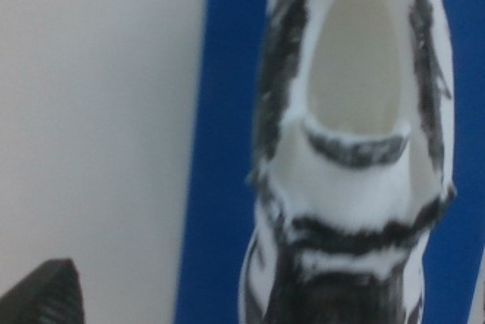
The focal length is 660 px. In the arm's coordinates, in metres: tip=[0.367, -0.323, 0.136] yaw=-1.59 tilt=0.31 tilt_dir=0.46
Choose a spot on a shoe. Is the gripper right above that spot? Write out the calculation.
Shoe: pixel (347, 135)
Where the gripper would land: (309, 248)
Error right in the image ≈ 0.009 m
Error up in the image ≈ 0.026 m
Image right, in the arm's axes = (cos(yaw), sin(yaw)) = (cos(-1.59), sin(-1.59)) = (-0.019, -1.000)
Image up, in the arm's axes = (-sin(yaw), cos(yaw)) = (1.000, -0.019)
Move = error right · image right + error up · image up = 0.009 · (-0.019, -1.000) + 0.026 · (1.000, -0.019) = (0.026, -0.009) m
Target = tip + move = (0.367, -0.323) + (0.026, -0.009) = (0.393, -0.332) m
Length of the move = √(0.026² + (-0.009)²) = 0.028 m
Lined up (within 0.02 m)? 0.028 ≥ 0.02, so no
